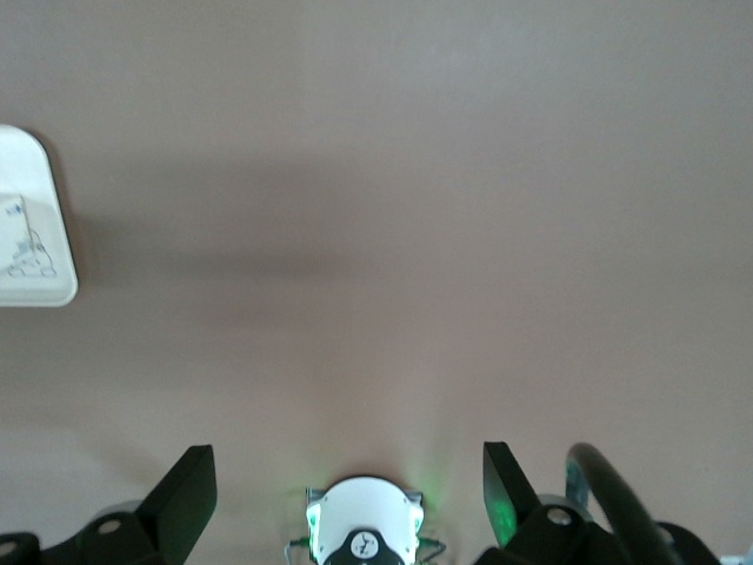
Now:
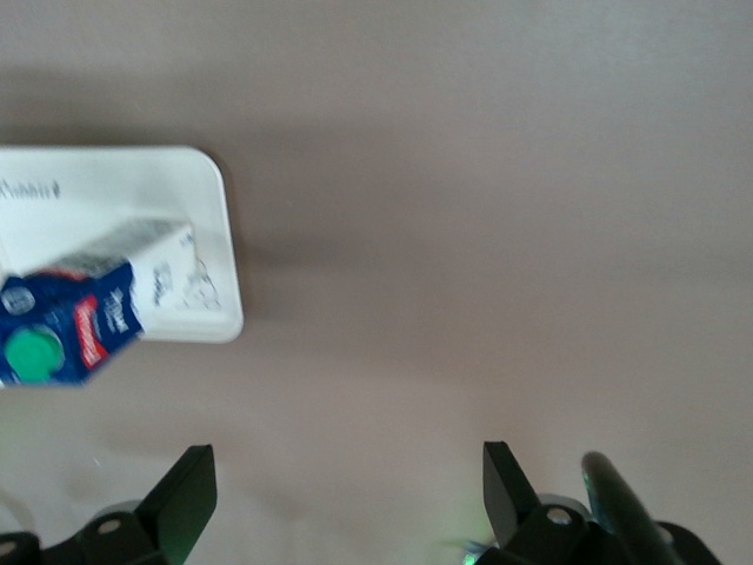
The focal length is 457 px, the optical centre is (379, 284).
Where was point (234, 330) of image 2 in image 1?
[70, 296]
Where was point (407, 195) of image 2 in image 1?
[212, 173]
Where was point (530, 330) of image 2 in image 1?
[329, 289]
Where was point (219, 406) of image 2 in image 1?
[63, 372]
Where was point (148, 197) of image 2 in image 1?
out of view
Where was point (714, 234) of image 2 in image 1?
[459, 205]
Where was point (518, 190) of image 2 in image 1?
[302, 168]
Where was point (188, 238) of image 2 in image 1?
[17, 209]
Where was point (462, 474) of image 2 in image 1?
[293, 426]
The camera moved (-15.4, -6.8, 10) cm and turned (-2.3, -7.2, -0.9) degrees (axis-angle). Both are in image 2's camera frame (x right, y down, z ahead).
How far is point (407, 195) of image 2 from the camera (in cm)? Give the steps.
Same point in image 1: (212, 173)
Lens distortion: small
With the camera's turn undone = (212, 173) rotated by (2.3, 7.2, 0.9) degrees = (275, 156)
Disparity in x = 275 - 407 = -132 px
Pixels from centre = 275 - 379 = -104 px
Depth = (focal length · move right - pixels from centre · move ahead) / disparity = (457 · (-15.4) - (-104) · 10) / (-132) = (-7037.8 - (-1040)) / (-132) = -5997.8 / (-132) = 45.4 cm
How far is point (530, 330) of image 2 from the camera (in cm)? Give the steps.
Same point in image 1: (329, 289)
Lens distortion: small
With the camera's turn undone = (329, 289) rotated by (2.3, 7.2, 0.9) degrees = (387, 270)
Disparity in x = 387 - 530 = -143 px
Pixels from centre = 387 - 379 = 8 px
Depth = (focal length · move right - pixels from centre · move ahead) / disparity = (457 · (-15.4) - 8 · 10) / (-143) = (-7037.8 - 80) / (-143) = -7117.8 / (-143) = 49.8 cm
